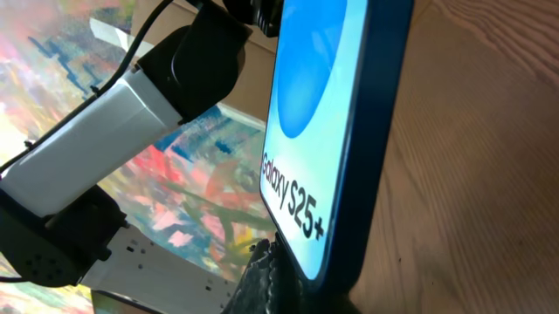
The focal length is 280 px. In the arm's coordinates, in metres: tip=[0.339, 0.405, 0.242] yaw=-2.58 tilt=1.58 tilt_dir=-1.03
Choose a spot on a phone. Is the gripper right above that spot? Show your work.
Phone: at (323, 113)
Spot straight below the gripper: below the picture
Gap right in the picture ≈ 0.051 m
Gap up in the picture ≈ -0.014 m, after correcting for the viewing angle (in raw pixels, the point is above the landing spot)
Picture right, in the arm's axes = (cos(yaw), sin(yaw)) = (cos(-2.58), sin(-2.58)) = (-0.846, -0.533)
Picture up, in the arm's axes = (-sin(yaw), cos(yaw)) = (0.533, -0.846)
Move = gap right * picture right + gap up * picture up = 0.051 * (-0.846, -0.533) + (-0.014) * (0.533, -0.846) = (-0.051, -0.015) m
Target = tip + move = (0.339, 0.405) + (-0.051, -0.015) = (0.288, 0.390) m
Distance to move = sqrt((-0.051)^2 + (-0.015)^2) = 0.053 m
Lined up (within 0.02 m)? 0.053 >= 0.02, so no
